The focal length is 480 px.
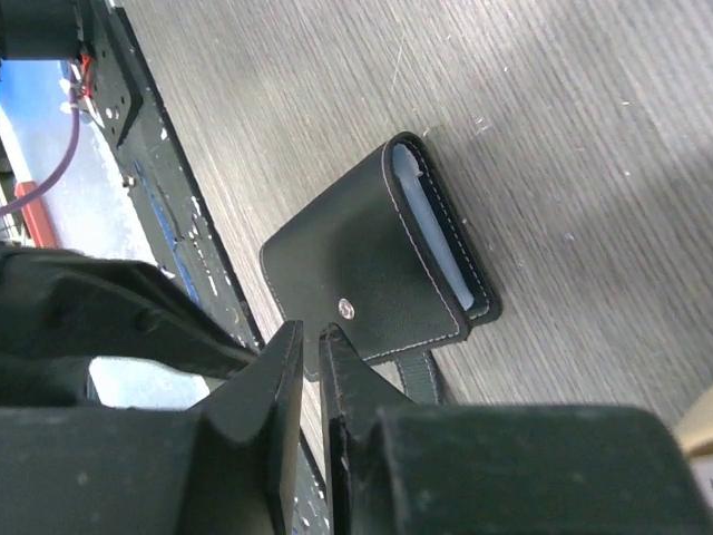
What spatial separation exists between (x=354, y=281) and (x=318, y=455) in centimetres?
15.1

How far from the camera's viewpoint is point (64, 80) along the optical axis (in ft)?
1.438

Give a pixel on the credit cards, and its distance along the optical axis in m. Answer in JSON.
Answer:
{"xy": [435, 229], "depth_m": 0.165}

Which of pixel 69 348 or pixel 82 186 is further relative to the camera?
pixel 82 186

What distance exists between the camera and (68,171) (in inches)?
20.34

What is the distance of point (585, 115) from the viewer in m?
0.137

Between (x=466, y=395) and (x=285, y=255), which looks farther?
(x=285, y=255)

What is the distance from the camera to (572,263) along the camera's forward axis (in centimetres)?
15.0

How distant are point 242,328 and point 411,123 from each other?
19.2 cm

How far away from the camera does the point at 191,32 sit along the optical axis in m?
0.269

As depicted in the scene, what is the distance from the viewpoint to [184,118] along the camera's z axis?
299 mm

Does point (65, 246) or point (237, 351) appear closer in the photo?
point (237, 351)

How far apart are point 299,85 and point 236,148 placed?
0.219 ft

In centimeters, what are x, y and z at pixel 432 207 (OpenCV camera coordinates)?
(2.6, -2.0, 16.8)

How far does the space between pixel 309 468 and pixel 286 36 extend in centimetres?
24.8

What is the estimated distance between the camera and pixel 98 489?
2.9 centimetres

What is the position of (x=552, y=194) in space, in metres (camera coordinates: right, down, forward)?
(0.058, -0.022, 0.149)

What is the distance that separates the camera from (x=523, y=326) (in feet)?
0.549
